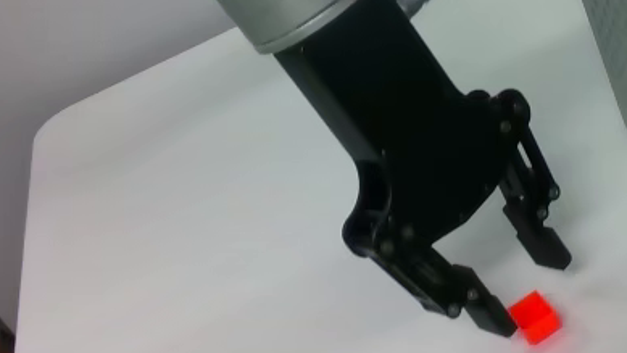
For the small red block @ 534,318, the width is 1.8 cm.
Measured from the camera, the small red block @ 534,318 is 40.0 cm away.
